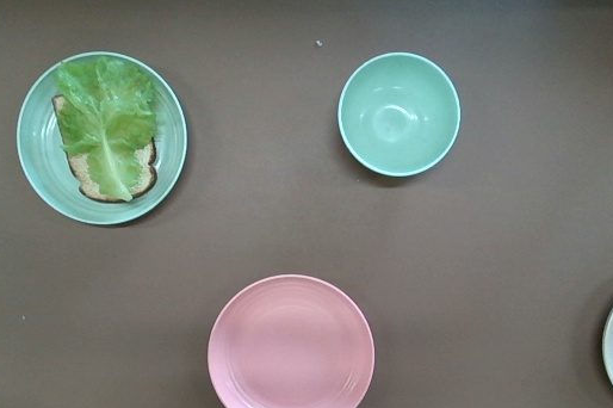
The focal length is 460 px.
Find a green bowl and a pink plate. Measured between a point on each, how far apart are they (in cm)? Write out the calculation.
Green bowl: at (400, 113), depth ≈ 54.6 cm
Pink plate: at (290, 350), depth ≈ 57.4 cm
Gap in the image plane ≈ 31.3 cm
Depth gap = 57.4 - 54.6 = 2.8 cm
Straight-line distance = √(gap in the image plane² + depth gap²) = √(31.3² + 2.8²) = 31.4 cm
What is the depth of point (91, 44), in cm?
55.6
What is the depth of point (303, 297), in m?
0.568
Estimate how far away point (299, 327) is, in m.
0.572
